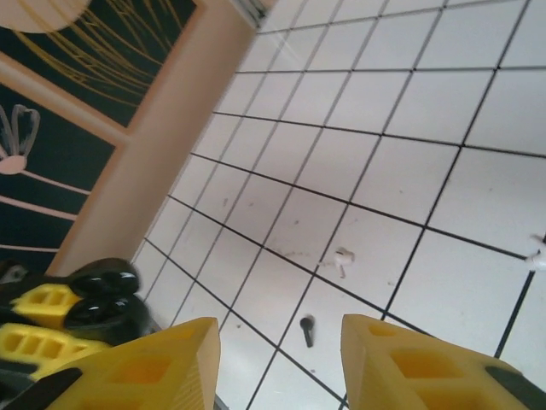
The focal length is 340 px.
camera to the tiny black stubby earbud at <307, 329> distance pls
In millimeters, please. 389 mm.
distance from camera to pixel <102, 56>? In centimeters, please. 62.8 cm.
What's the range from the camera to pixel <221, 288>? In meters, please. 0.507 m.
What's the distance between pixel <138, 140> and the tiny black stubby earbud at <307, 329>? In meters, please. 0.535 m.
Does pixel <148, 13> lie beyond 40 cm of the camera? Yes.
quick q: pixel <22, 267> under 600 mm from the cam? Yes.
